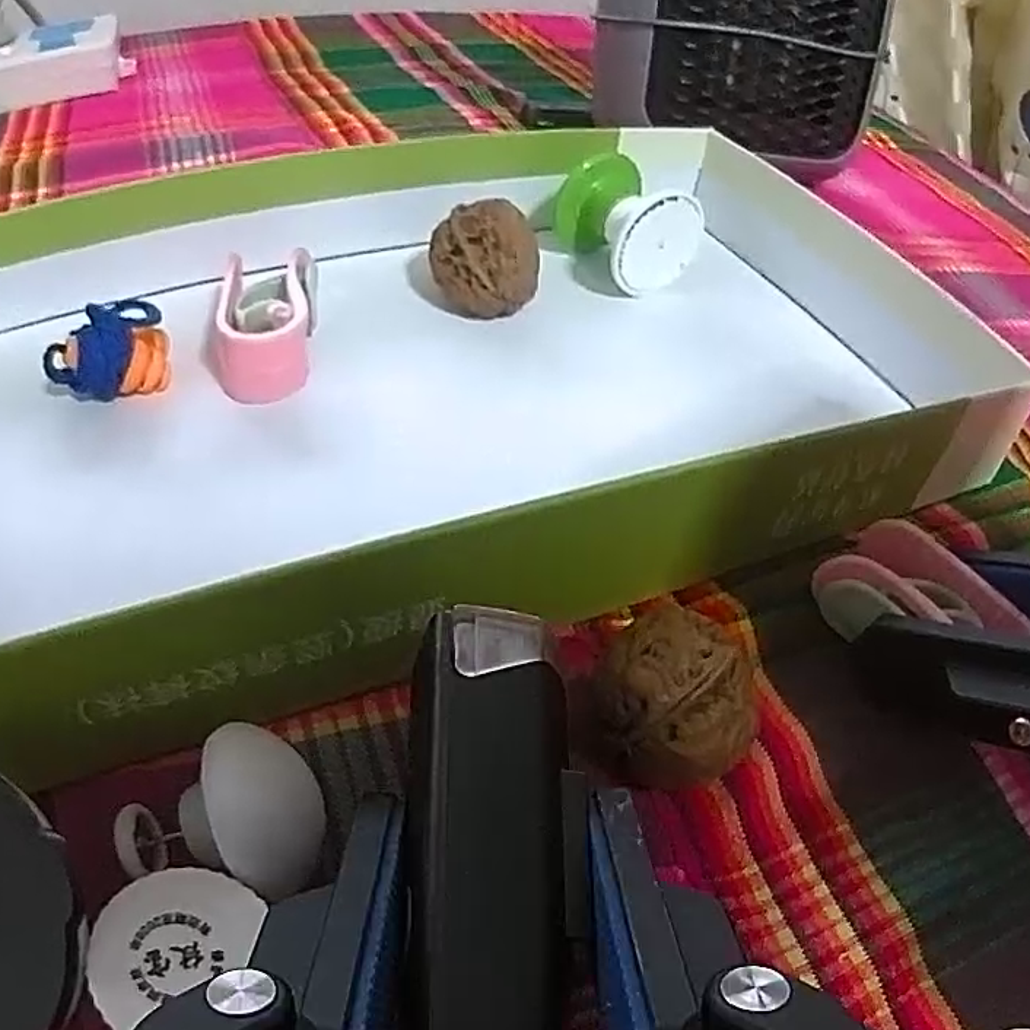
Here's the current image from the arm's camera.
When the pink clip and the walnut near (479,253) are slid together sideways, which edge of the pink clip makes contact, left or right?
Right.
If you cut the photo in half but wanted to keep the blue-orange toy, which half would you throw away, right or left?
Right.
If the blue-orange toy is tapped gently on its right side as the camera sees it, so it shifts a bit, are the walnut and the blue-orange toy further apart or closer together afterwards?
Further apart.
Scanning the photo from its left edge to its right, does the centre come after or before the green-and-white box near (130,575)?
After.
